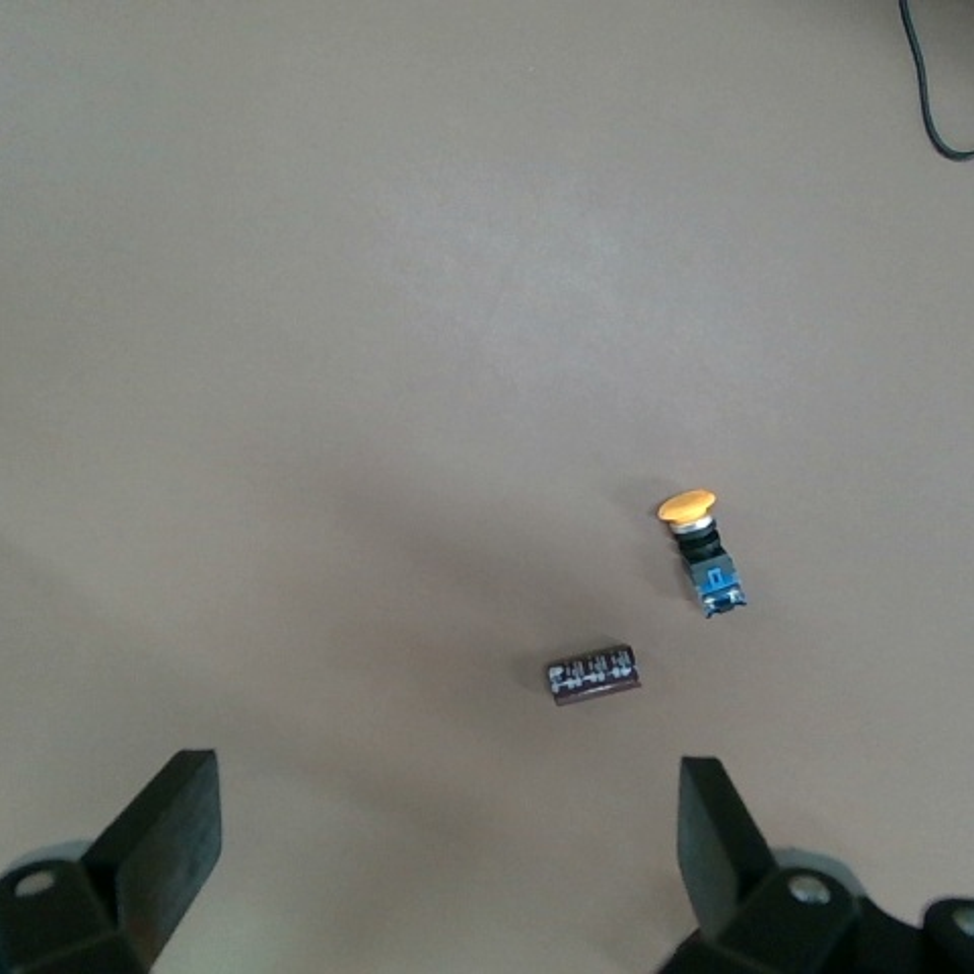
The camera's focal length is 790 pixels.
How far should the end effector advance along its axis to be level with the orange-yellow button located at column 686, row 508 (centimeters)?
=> 35.4 centimeters
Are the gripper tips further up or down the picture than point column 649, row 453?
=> down
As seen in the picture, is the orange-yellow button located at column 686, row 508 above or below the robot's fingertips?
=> above
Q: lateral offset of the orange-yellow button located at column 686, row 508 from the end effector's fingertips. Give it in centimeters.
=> right 13.1 centimeters
